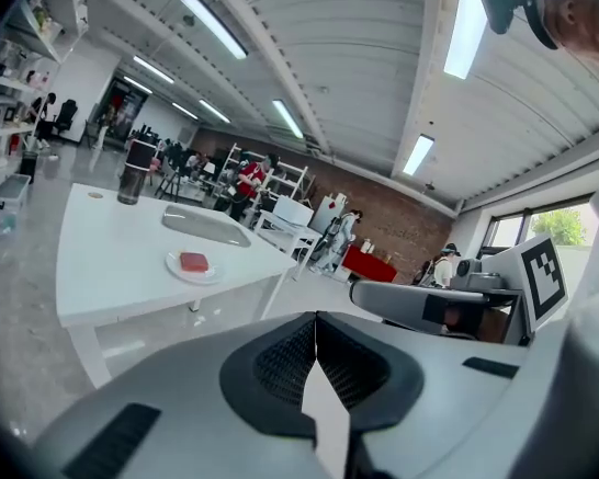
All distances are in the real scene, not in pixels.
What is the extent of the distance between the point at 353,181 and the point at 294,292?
333.8cm

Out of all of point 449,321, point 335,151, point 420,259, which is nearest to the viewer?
point 449,321

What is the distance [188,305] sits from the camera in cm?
113.1

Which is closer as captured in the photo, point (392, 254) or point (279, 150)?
point (392, 254)

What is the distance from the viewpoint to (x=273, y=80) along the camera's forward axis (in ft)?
7.74

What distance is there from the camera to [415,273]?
11.349 feet

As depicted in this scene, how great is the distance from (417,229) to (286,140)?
432.1cm

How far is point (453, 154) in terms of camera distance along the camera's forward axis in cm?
179.5

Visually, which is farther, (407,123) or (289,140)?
(289,140)

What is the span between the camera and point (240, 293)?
161.4 centimetres

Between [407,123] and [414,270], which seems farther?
[414,270]

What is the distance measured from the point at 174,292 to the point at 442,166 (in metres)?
3.72

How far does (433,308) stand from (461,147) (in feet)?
9.97

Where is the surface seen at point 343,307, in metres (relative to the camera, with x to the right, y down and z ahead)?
(0.634, 1.004, 2.294)

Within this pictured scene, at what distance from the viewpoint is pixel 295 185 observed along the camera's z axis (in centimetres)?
402.6

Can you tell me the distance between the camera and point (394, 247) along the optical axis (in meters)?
3.69

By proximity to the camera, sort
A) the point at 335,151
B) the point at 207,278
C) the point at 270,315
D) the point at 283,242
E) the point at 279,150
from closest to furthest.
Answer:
the point at 207,278 < the point at 270,315 < the point at 283,242 < the point at 335,151 < the point at 279,150

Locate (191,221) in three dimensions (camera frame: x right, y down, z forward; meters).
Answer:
(-0.450, -0.068, 0.635)

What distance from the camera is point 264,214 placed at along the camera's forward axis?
1898 mm

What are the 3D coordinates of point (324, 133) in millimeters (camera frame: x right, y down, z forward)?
(558, -2577, 3535)

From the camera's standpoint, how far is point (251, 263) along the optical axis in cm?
60.0

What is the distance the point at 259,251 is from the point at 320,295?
6.168 ft

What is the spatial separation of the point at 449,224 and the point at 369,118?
3226 millimetres
